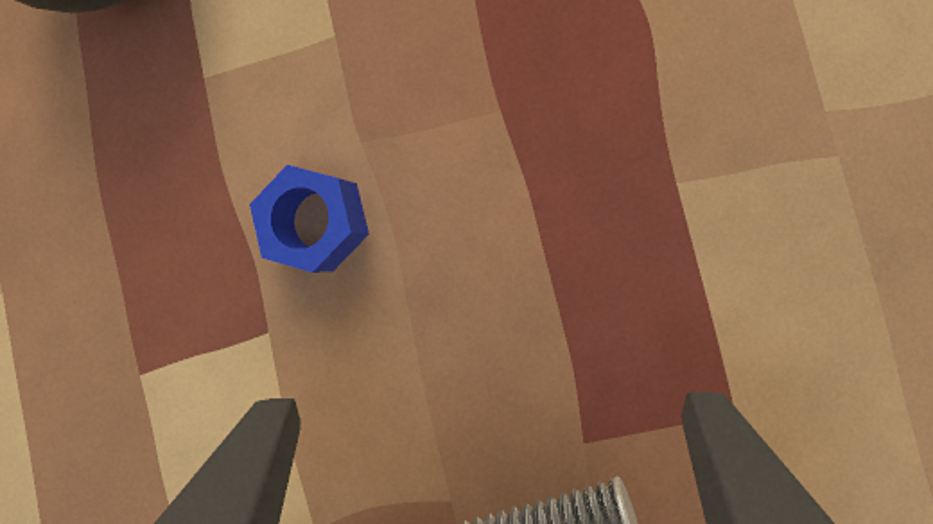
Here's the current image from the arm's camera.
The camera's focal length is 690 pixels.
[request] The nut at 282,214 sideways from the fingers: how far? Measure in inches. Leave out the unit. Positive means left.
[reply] 2.3
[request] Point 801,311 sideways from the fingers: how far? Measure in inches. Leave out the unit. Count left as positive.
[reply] -3.1
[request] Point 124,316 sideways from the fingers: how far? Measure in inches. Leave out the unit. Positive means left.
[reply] 4.3
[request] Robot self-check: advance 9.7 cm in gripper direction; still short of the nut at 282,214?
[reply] nope
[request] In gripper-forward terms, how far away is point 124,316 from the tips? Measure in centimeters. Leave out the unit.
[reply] 7.0
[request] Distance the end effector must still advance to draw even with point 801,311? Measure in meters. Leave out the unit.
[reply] 0.045
